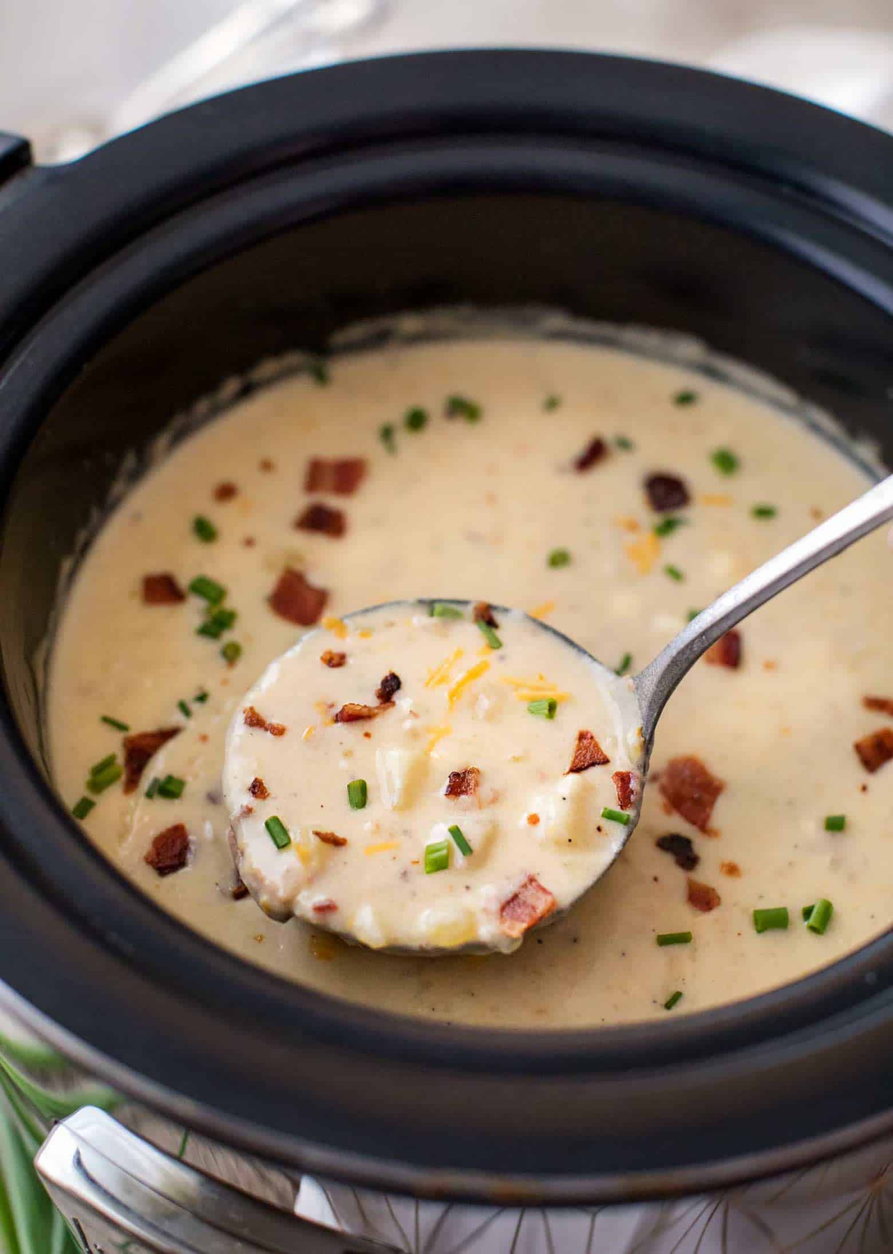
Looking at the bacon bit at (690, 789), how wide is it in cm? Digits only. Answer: 1.5
